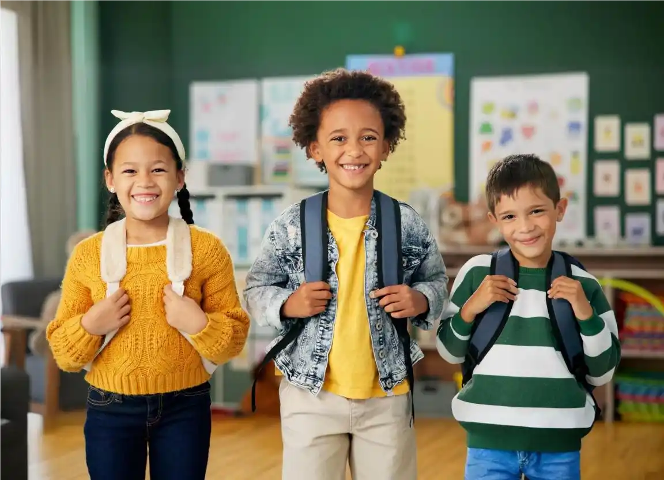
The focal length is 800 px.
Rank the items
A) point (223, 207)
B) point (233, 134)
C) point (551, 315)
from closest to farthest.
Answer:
point (551, 315), point (223, 207), point (233, 134)

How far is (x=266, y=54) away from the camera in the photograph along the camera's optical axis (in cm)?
536

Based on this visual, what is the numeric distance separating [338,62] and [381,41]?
316 mm

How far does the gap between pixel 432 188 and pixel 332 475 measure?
140 inches

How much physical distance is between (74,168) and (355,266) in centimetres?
366

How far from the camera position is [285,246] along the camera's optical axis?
66.9 inches

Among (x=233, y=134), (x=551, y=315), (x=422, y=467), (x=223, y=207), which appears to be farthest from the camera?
(x=233, y=134)

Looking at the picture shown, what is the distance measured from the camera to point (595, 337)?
1608mm

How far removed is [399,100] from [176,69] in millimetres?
4053

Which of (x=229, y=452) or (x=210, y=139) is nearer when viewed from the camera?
(x=229, y=452)

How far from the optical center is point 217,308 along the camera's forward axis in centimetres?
165

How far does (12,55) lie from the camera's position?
4480mm

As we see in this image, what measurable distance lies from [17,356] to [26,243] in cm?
78

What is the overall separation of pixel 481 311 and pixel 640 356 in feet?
10.8

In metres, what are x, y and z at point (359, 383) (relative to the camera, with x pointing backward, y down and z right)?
(-1.62, 0.29, 0.06)

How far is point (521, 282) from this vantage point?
5.52ft

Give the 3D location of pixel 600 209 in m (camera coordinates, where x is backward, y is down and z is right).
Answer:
(-4.86, -0.18, 1.63)

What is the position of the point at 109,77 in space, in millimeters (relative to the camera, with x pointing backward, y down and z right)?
(-5250, -1066, -1464)

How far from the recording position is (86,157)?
5039 mm

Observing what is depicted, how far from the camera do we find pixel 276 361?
5.56ft

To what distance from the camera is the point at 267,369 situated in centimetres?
445

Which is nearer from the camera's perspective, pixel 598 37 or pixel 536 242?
pixel 536 242

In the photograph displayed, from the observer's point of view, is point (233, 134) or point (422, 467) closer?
point (422, 467)
